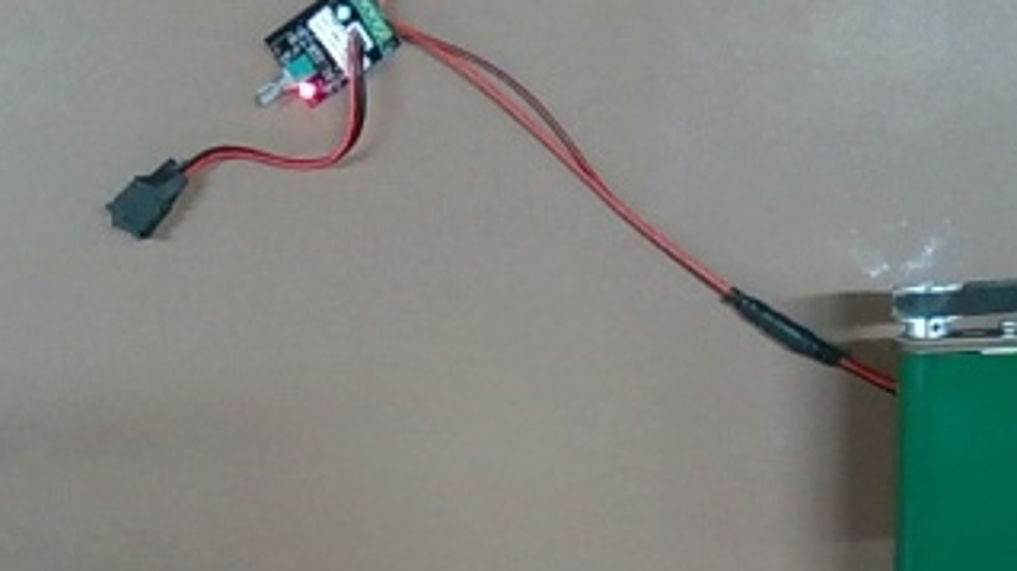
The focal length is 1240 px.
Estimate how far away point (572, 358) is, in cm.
57.3
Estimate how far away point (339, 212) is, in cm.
56.1
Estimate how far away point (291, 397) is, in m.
0.58
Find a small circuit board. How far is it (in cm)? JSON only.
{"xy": [310, 46], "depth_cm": 53.5}
